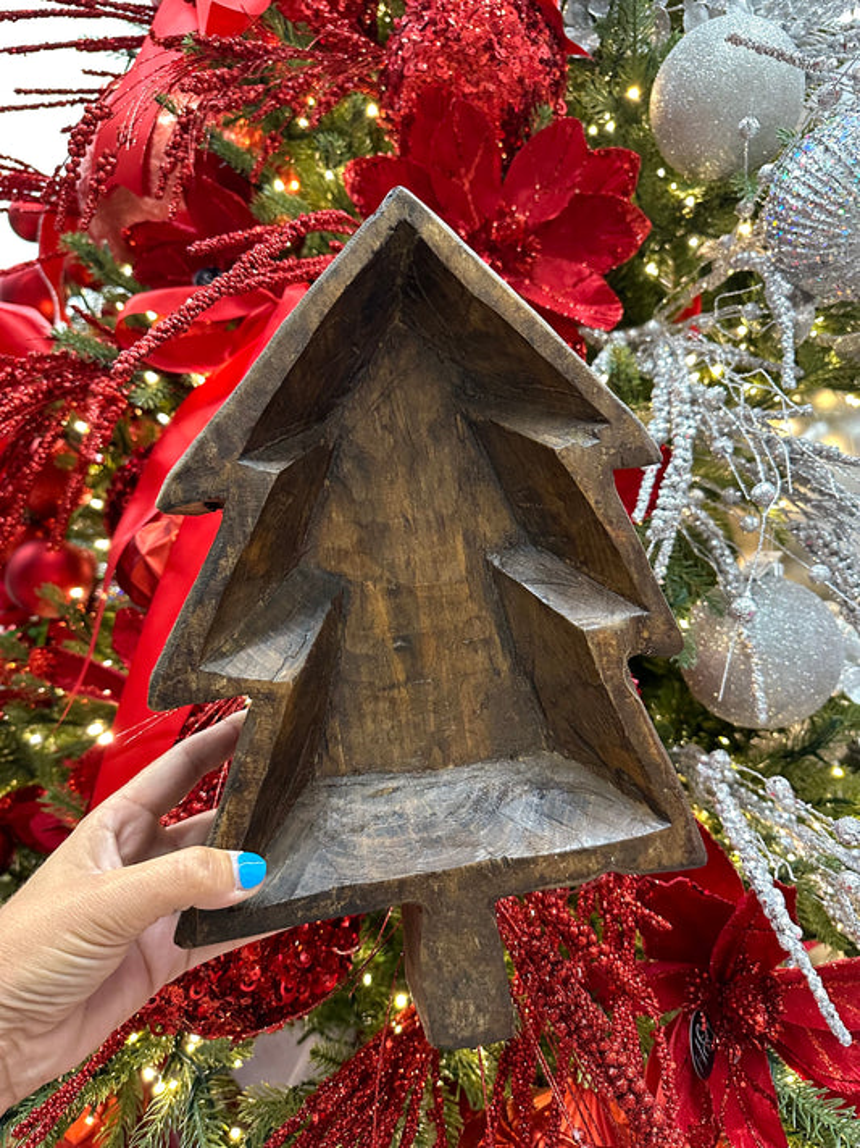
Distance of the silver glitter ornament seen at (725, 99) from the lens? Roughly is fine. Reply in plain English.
The silver glitter ornament seen at (725, 99) appears at a camera distance of 52 centimetres.

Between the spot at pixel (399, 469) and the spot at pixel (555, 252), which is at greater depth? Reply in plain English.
When the spot at pixel (399, 469) and the spot at pixel (555, 252) are compared by camera distance, the farther is the spot at pixel (555, 252).

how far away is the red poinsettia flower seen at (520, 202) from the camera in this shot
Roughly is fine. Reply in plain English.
The red poinsettia flower seen at (520, 202) sits 50 centimetres from the camera.

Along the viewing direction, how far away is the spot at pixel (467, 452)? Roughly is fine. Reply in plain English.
The range from the camera to the spot at pixel (467, 452) is 39 centimetres.

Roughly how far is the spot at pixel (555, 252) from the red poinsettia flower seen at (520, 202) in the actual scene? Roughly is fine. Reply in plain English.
The spot at pixel (555, 252) and the red poinsettia flower seen at (520, 202) sit about 4 centimetres from each other.

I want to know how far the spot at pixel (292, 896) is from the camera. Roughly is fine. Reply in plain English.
The spot at pixel (292, 896) has a depth from the camera of 37 centimetres.

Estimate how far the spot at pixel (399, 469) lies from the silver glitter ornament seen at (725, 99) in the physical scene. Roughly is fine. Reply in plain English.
In the real scene, the silver glitter ornament seen at (725, 99) and the spot at pixel (399, 469) are separated by 33 centimetres, point to point.

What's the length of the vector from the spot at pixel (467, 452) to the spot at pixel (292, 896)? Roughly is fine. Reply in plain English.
distance from the spot at pixel (467, 452) to the spot at pixel (292, 896) is roughly 20 centimetres

